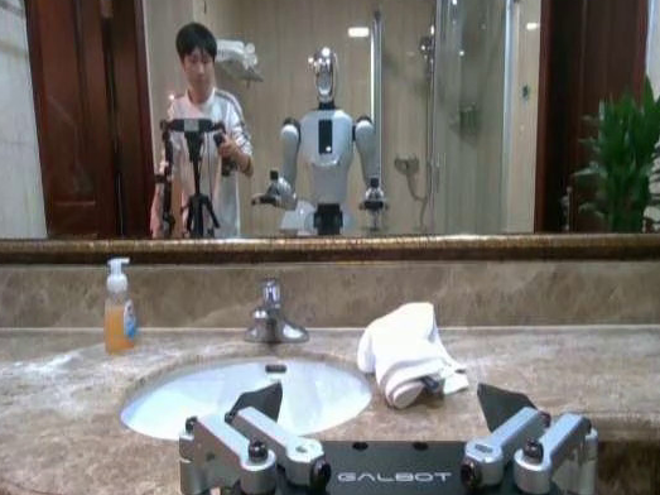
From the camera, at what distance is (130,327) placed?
972mm

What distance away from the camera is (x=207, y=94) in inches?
84.33

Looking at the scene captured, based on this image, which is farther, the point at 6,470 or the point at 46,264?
the point at 46,264

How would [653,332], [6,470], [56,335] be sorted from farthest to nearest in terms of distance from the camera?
[56,335], [653,332], [6,470]

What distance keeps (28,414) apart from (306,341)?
519 mm

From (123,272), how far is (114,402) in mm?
306

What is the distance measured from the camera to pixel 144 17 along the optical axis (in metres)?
2.37

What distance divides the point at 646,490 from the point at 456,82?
2222 millimetres

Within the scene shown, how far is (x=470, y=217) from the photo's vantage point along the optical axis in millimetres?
2780

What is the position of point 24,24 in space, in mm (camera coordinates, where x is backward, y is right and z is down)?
(-1624, -1152, -631)

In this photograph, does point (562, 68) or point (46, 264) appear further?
point (562, 68)

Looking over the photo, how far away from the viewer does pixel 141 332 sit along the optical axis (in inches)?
41.37

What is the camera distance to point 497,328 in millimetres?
966

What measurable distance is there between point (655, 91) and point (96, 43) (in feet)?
8.48

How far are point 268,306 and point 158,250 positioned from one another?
0.31 metres

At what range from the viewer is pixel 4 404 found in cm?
74.2

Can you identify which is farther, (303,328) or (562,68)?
(562,68)

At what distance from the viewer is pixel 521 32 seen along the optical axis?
7.572ft

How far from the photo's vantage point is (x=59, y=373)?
2.806 feet

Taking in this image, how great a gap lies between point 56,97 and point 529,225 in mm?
2633

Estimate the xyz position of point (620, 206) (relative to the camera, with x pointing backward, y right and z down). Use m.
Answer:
(-1.033, 0.787, -0.084)

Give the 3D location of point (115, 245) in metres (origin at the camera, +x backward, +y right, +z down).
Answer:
(-1.025, -0.522, -0.003)

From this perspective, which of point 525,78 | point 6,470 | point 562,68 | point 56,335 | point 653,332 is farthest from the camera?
point 525,78
